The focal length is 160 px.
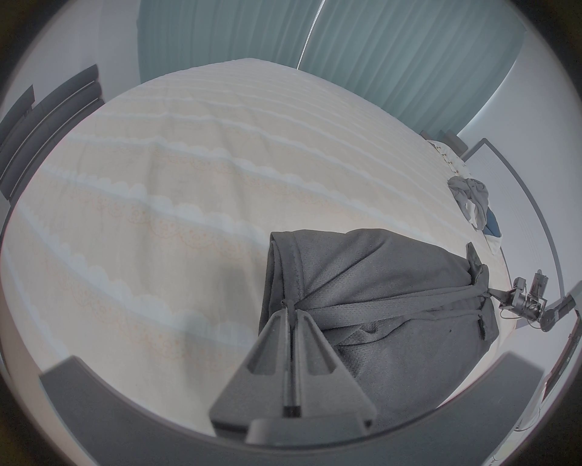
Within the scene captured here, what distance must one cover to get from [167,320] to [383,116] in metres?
1.053

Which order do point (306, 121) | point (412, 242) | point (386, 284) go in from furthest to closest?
point (306, 121) > point (412, 242) > point (386, 284)

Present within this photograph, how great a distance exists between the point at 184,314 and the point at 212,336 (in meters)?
0.023

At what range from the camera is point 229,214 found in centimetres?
12.7

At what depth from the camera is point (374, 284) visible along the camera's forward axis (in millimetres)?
135

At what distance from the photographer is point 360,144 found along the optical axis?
285mm

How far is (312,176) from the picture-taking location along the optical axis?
18.4cm

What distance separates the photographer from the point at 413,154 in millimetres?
439

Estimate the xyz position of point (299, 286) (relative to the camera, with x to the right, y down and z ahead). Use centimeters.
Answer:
(0.7, 3.9, 11.0)

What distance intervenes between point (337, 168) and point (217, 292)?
209 millimetres

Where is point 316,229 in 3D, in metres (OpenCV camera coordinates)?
(0.025, -0.003, 0.148)

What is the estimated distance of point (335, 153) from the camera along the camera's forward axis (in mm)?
232

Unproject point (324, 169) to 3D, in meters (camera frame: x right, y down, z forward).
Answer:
(0.045, -0.085, 0.199)

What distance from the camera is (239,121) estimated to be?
200 millimetres

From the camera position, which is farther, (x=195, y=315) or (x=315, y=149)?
(x=315, y=149)

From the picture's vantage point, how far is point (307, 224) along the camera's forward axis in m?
0.147

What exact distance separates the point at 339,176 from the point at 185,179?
0.601 feet

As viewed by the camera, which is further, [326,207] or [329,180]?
[329,180]

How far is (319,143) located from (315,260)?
0.197 m

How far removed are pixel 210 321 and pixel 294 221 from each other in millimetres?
105

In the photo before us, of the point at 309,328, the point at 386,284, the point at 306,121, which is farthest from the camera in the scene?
the point at 306,121

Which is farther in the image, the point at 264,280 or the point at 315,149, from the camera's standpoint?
the point at 315,149

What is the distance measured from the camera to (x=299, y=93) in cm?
36.5
